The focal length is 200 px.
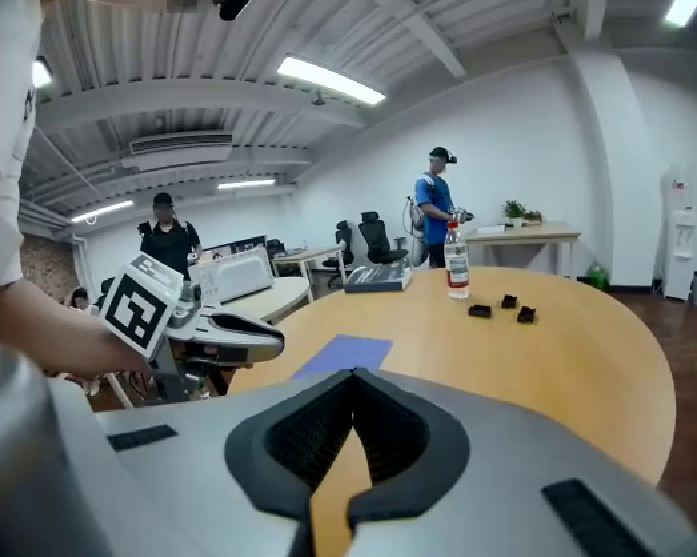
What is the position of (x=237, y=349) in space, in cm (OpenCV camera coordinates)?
(-11.8, 7.7, 19.6)

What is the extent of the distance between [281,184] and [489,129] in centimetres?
465.4

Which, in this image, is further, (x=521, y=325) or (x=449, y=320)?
(x=449, y=320)

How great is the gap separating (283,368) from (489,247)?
9.021 feet

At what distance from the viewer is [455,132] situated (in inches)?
80.30

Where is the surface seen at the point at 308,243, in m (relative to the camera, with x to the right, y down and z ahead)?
(-1.054, -0.924, 5.192)

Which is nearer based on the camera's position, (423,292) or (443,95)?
(423,292)

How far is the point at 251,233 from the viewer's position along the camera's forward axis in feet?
15.735

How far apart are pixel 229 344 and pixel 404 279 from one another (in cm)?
66.1

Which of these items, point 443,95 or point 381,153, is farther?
point 381,153

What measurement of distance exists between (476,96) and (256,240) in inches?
205.52

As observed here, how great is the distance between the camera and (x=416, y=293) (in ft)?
2.219

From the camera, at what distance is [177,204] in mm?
3396

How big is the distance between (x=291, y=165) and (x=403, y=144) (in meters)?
3.202

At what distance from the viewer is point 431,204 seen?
65.98 inches

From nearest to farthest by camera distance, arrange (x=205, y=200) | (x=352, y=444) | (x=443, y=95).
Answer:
(x=352, y=444), (x=443, y=95), (x=205, y=200)

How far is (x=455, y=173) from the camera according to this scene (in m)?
2.257

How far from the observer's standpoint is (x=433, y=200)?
1.766 meters

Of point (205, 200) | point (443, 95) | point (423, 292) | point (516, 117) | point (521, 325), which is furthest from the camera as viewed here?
point (205, 200)

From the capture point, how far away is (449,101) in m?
1.898

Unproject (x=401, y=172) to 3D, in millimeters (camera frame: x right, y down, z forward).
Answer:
(809, -1617, 2789)

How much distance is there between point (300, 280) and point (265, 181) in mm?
3656

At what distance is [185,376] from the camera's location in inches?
6.99
